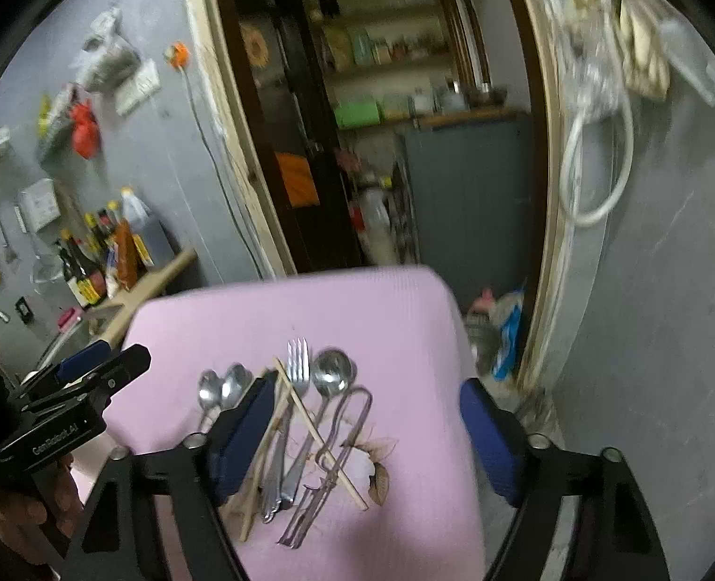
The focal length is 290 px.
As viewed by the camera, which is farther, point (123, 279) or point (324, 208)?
point (324, 208)

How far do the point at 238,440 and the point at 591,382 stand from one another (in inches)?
34.38

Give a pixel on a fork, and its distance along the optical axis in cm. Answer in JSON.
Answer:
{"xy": [297, 365], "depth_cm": 28.9}

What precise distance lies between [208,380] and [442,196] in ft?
2.87

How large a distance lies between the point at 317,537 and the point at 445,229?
976mm

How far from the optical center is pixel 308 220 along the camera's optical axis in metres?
1.49

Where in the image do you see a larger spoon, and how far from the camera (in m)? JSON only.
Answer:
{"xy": [333, 368], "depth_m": 0.256}

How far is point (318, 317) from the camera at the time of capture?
1.092ft

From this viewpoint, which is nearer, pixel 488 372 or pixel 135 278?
pixel 135 278

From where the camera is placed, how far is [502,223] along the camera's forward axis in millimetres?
935

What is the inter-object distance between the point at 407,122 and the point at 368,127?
25.7 centimetres

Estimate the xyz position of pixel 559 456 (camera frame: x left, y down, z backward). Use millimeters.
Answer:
(-60, 48, -59)

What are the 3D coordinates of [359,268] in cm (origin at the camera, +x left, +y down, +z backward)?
(-1.4, -13.1, -169.2)

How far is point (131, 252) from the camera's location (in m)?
0.60

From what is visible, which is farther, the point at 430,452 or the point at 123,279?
the point at 123,279

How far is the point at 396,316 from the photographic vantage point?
30.5cm

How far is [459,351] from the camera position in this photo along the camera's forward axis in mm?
273

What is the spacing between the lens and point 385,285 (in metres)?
0.35

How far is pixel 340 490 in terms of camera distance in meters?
0.17
